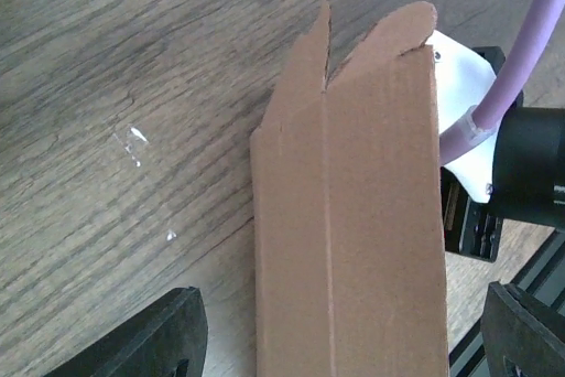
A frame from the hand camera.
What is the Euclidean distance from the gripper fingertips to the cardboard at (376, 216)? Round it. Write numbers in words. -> five centimetres
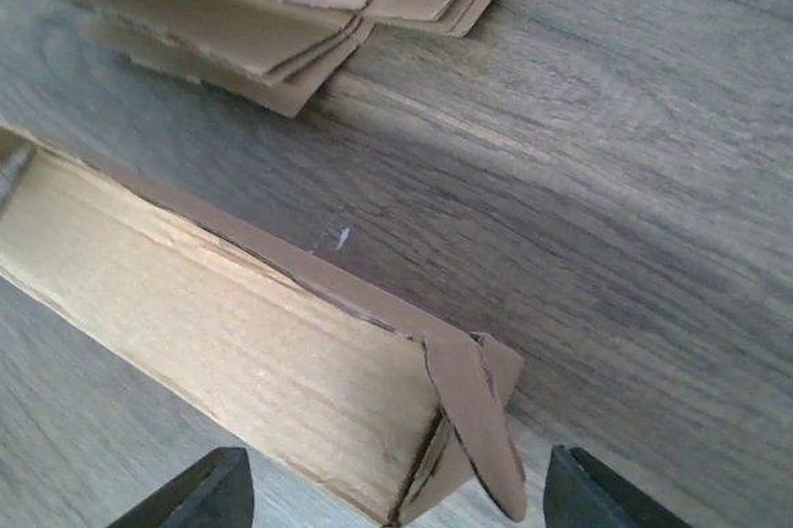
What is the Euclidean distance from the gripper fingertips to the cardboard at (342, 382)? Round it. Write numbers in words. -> four centimetres
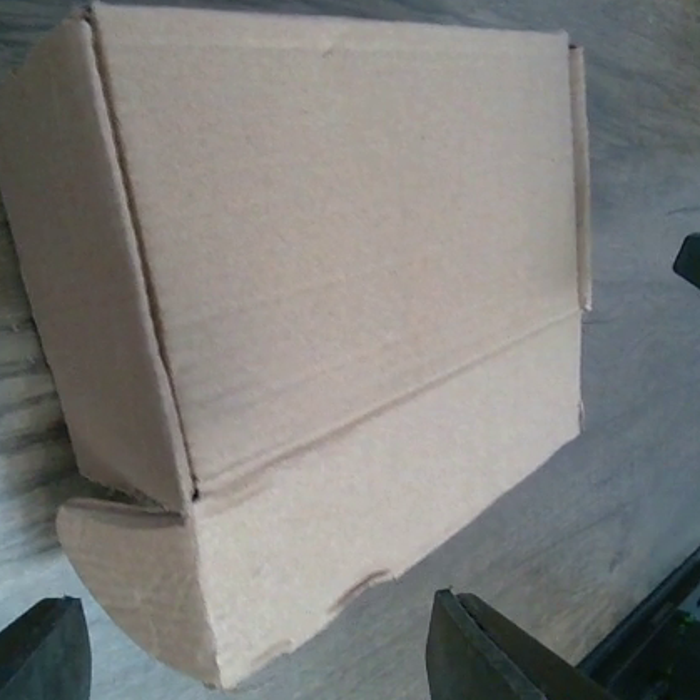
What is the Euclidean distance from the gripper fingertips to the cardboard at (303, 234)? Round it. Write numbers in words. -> nine centimetres
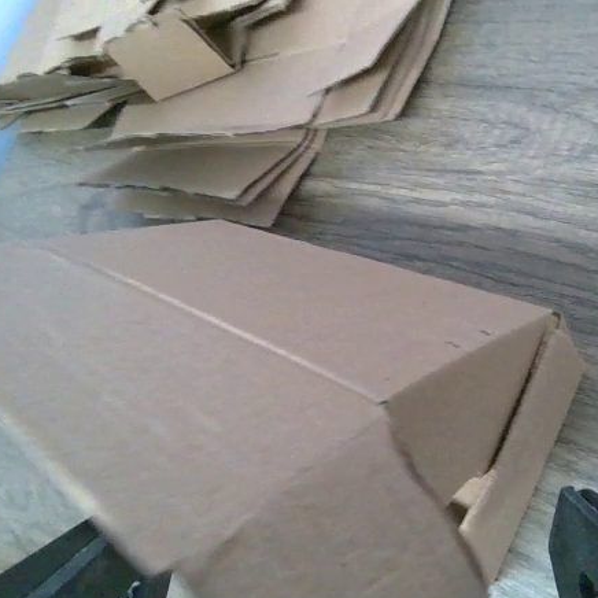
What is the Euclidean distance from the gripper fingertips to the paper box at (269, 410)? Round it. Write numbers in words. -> three centimetres
